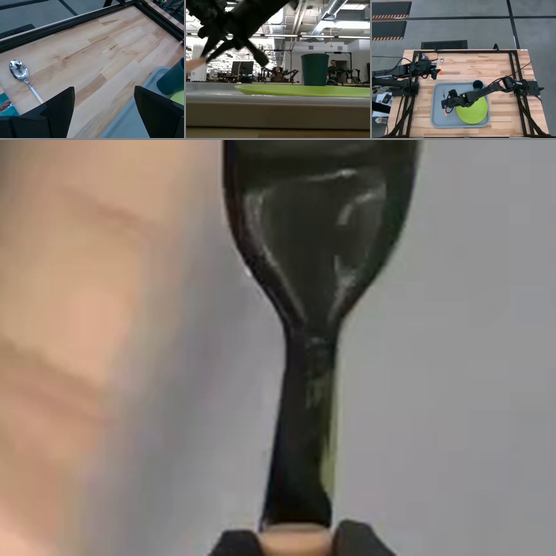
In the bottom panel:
what is distance of the fork at column 328, row 166 to the camera

In camera coordinates, the fork at column 328, row 166 has a depth of 10.3cm.

Need depth of the spot at column 6, row 208 from the camera.

From where the picture was taken, the spot at column 6, row 208 is about 30.0cm away.

camera to the spot at column 389, row 377 longer than camera to the spot at column 83, row 500?

no

